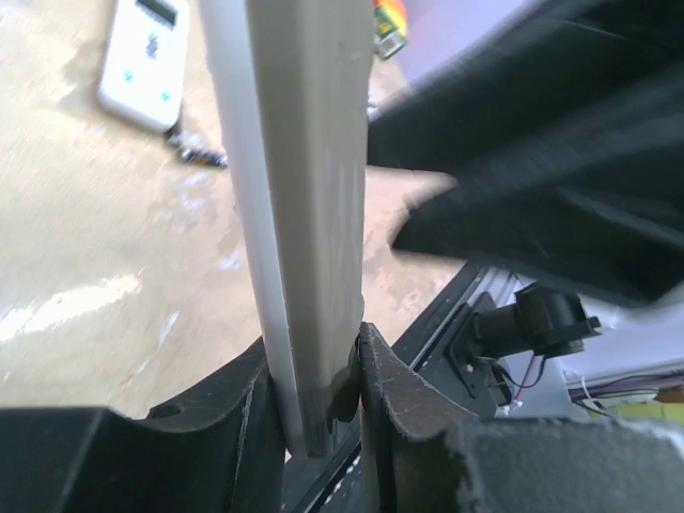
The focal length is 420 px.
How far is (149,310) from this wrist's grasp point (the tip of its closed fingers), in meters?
0.150

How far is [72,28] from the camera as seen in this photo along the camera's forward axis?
277 mm

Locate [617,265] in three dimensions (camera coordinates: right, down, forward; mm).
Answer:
(70, 1, 107)

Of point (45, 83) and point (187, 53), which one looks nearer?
point (45, 83)

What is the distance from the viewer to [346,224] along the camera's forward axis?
0.279ft

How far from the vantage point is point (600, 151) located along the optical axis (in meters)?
0.081

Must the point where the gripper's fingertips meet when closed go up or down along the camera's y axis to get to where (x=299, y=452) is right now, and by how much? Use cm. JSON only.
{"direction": "down", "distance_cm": 2.7}

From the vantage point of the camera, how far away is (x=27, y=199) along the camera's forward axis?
0.220 meters

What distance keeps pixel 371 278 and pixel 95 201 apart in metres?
0.265

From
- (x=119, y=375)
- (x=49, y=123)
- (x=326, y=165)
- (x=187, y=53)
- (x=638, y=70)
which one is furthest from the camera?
(x=187, y=53)

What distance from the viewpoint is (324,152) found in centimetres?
6.4

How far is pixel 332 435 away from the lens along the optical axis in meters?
0.111

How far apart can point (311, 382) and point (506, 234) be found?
0.054 meters

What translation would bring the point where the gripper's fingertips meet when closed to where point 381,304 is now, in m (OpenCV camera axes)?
(0.042, 0.022, 0.288)

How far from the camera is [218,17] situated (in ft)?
0.157

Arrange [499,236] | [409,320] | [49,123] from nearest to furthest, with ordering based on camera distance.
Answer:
1. [499,236]
2. [49,123]
3. [409,320]

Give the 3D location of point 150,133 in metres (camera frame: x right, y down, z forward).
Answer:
(-0.142, -0.090, 0.295)

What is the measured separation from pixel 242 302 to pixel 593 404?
78.2 cm

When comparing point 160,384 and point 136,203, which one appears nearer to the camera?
point 160,384

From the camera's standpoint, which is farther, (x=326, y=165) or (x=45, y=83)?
(x=45, y=83)

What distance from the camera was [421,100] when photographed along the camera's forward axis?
0.103 metres

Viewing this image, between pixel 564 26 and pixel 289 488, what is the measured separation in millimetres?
290

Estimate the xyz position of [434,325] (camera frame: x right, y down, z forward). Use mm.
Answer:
(104, 79, 506)

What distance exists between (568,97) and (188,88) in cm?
31.2

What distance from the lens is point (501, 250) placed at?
0.093 m

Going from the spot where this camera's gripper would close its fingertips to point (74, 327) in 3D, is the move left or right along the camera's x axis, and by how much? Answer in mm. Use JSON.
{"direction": "left", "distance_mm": 135}

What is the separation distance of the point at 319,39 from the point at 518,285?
798mm
